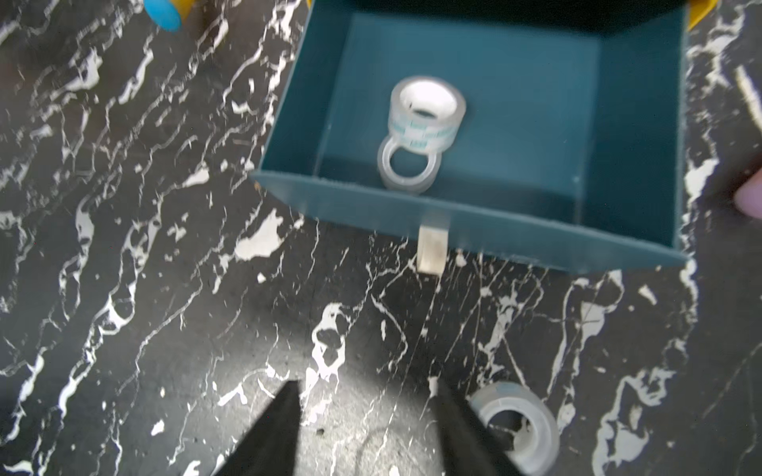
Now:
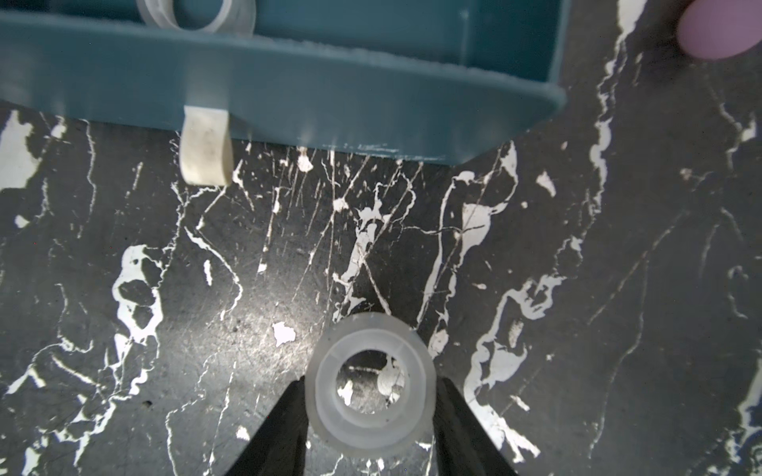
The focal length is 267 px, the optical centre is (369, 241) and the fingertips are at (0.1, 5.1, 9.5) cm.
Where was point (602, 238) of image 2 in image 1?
[702, 343]
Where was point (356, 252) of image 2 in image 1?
[497, 329]
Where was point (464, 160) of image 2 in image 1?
[581, 271]
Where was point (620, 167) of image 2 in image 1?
[707, 288]
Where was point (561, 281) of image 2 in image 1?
[672, 375]
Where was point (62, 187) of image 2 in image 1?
[293, 258]
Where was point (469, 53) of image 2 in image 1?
[584, 202]
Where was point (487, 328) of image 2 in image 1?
[609, 407]
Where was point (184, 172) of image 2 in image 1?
[419, 263]
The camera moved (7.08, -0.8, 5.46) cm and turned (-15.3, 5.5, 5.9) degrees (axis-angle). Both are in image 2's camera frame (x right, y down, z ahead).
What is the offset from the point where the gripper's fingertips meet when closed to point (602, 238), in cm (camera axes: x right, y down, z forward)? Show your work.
Match in image 1: (702, 343)
Lens distortion: small, but non-square pixels can throw off triangulation
Depth by eye ≈ 12.1 cm
Right of the camera = (x − centre x) × depth ÷ focal length = (602 − 369) × 12.1 ÷ 267 = 10.6 cm
Down from the camera = (y − centre y) × depth ÷ focal length = (238 − 241) × 12.1 ÷ 267 = -0.1 cm
From the fingertips = (right, down, depth) − fingertips = (10.6, -0.1, 12.1) − (0.1, 5.1, 9.5) = (10.5, -5.2, 2.6) cm
Would the fingertips close on that exact spot? no
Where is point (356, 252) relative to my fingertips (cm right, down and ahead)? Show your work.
Match in image 1: (497, 329)
Lens distortion: small
Corrected for the turn = (497, 329) rotated by (15.3, -5.5, -5.9) degrees = (466, 242)
Parallax in x = 466 − 356 = 110 px
Pixels from centre = 466 − 369 = 97 px
Depth = (focal length × move right − pixels from centre × move ahead) ÷ parallax = (267 × 7.08 − 97 × 5.46) ÷ 110 = (1890.36 − 529.62) ÷ 110 = 1360.74 ÷ 110 = 12.4 cm
Right of the camera = (x − centre x) × depth ÷ focal length = (356 − 369) × 12.4 ÷ 267 = -0.6 cm
Down from the camera = (y − centre y) × depth ÷ focal length = (252 − 241) × 12.4 ÷ 267 = 0.5 cm
From the fingertips = (right, down, depth) − fingertips = (-0.6, 0.5, 12.4) − (0.1, 5.1, 9.5) = (-0.7, -4.6, 2.9) cm
Would the fingertips close on that exact spot? no
